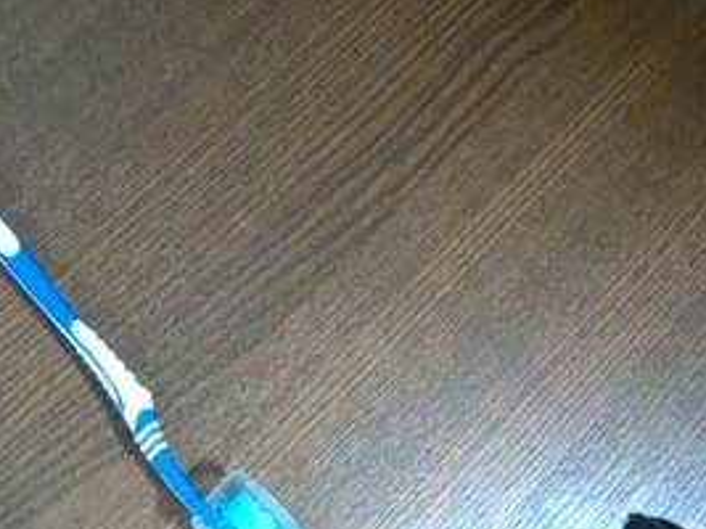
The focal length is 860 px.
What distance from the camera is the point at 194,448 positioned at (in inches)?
11.27

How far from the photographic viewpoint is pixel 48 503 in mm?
268

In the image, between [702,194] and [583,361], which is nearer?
[583,361]

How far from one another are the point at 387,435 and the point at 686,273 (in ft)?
0.431

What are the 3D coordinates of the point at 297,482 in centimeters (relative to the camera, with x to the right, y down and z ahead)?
(-1.9, 7.4, 29.3)

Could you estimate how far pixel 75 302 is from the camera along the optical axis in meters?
0.287

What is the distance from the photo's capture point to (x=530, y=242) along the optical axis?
33.9 cm

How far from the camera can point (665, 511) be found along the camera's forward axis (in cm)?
32.6

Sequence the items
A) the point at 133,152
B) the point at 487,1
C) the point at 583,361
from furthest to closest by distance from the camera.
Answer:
the point at 487,1 → the point at 583,361 → the point at 133,152

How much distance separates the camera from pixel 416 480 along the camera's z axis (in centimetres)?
30.5

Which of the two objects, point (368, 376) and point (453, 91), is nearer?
point (368, 376)

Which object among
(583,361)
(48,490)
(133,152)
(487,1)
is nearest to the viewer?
(48,490)

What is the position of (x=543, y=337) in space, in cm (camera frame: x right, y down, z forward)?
(6.6, 2.6, 33.1)

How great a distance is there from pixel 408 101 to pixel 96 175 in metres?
0.123

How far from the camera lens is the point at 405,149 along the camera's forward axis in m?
0.336

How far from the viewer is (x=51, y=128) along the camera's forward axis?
300mm

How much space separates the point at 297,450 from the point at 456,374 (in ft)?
0.208

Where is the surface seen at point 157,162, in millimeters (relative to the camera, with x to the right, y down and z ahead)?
(-71, -37, 308)

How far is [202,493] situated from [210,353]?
0.048 m

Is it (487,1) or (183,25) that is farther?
(487,1)

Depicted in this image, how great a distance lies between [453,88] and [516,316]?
9.0 cm

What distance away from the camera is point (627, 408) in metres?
0.332

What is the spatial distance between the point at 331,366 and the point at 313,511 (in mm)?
50
